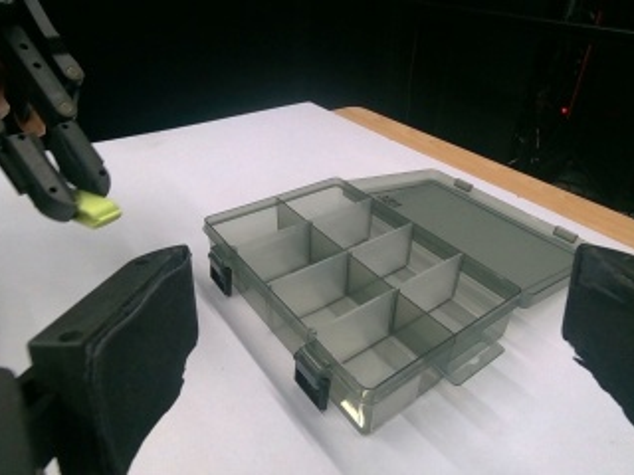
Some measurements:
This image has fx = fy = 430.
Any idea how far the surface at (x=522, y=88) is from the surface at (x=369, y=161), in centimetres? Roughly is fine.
121 centimetres
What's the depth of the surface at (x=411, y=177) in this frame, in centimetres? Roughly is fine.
45 centimetres
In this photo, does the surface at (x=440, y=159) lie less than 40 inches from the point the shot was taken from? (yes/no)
Yes
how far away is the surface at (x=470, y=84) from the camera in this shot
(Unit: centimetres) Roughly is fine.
153 centimetres
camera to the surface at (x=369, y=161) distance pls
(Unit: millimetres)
523 millimetres
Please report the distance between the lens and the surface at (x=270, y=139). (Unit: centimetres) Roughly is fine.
58 centimetres
